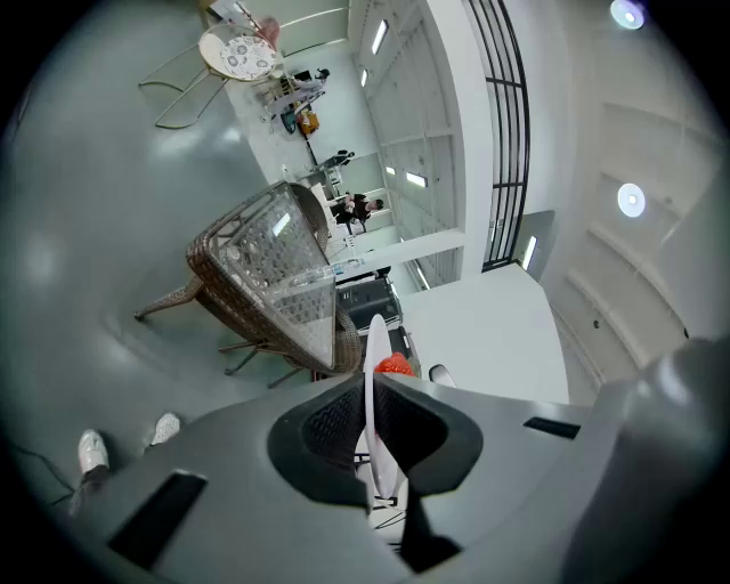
The surface at (300, 295) — depth? 58.0 centimeters.
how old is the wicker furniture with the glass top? Can't tell its age from the photo.
depth of the surface at (404, 268) 555.9 centimeters.
If I'm looking through this camera, how far away is the table at (268, 268)? 44.2 centimeters.
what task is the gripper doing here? Holding a thin white disc-like object
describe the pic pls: A tilted fisheye view from a gripper in a large white room, with wicker furniture, a grey floor, ceiling lights and some people.
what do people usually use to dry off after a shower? A towel
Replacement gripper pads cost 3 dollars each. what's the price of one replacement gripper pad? One replacement pad costs 3 dollars.
